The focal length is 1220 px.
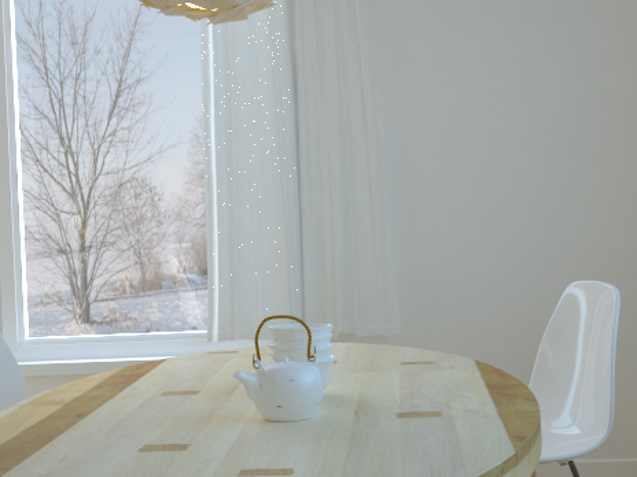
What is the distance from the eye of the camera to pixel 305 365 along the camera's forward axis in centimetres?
251

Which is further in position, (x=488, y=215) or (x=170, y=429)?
(x=488, y=215)

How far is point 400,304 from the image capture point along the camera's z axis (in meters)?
5.01

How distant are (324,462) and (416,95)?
3069 millimetres

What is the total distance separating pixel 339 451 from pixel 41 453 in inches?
22.0

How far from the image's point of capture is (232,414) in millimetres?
2590

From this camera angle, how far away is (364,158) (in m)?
4.93

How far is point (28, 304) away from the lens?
17.1ft

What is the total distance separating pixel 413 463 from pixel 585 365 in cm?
156

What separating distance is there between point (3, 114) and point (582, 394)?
2.85 meters

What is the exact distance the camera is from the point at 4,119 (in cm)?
515

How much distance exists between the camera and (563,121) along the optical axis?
4939 mm

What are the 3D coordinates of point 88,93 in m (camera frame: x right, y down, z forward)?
(-0.99, -0.62, 5.16)

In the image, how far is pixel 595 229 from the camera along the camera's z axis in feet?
16.2

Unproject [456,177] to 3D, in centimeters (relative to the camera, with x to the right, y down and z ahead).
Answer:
(56, -25, 497)

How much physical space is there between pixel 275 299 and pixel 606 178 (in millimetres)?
1410

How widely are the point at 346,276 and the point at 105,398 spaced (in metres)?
2.13

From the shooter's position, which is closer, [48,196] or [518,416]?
[518,416]

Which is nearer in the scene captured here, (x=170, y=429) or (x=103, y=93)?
(x=170, y=429)

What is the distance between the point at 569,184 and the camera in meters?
4.95

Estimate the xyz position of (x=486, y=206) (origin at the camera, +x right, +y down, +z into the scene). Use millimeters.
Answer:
(678, -133, 4972)
